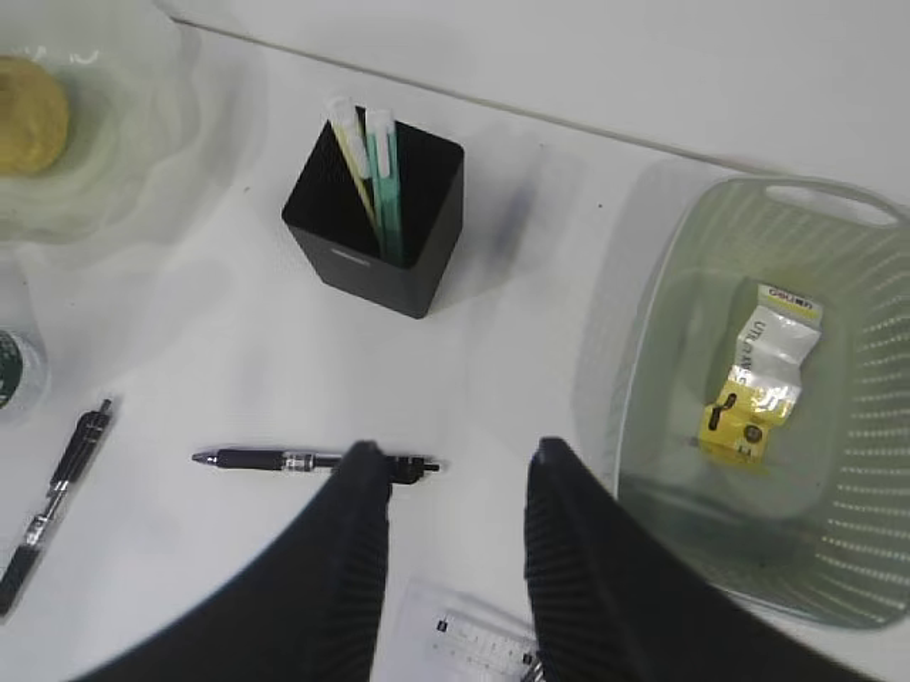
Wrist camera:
Query: The black pen at pixel (x=93, y=422) sideways from the fingers: how far?
Result: 21.2 cm left
Query: How far does the TCP still need to travel forward to reach the level of the black pen at pixel (x=93, y=422)?
Result: about 26.7 cm
